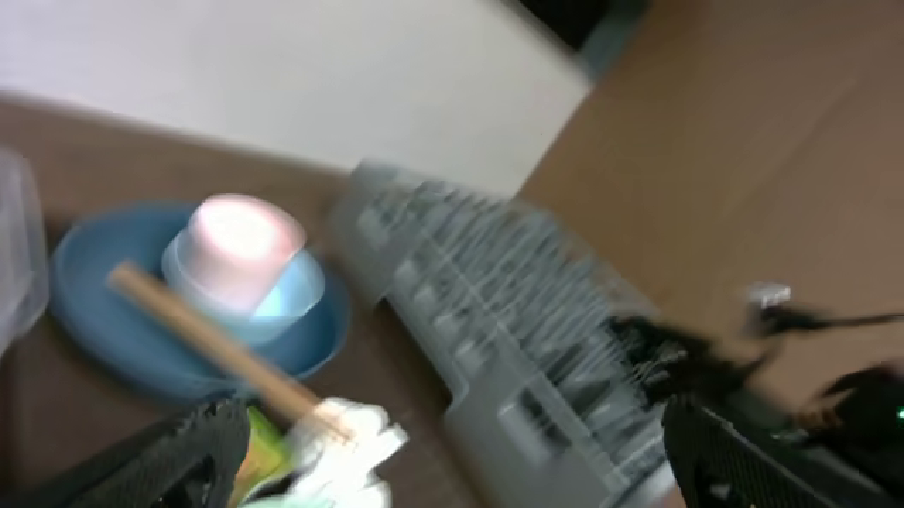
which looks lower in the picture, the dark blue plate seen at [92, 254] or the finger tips The finger tips are lower in the picture.
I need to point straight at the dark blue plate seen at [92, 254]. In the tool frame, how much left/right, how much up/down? The gripper should go 10 inches to the left and 3 inches down.
